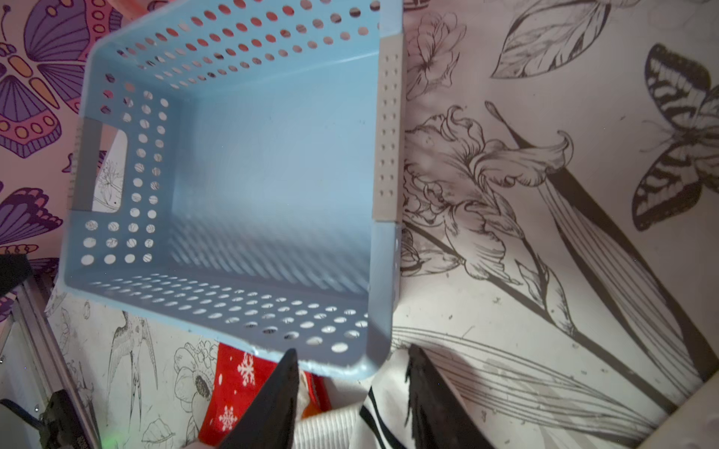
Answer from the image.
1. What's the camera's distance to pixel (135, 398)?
29.7 cm
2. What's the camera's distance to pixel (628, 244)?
14.0 cm
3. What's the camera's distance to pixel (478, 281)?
16.6 cm
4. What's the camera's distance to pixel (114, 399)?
31.2 cm
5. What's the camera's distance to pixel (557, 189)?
15.4 cm
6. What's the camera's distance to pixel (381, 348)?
10.6 cm
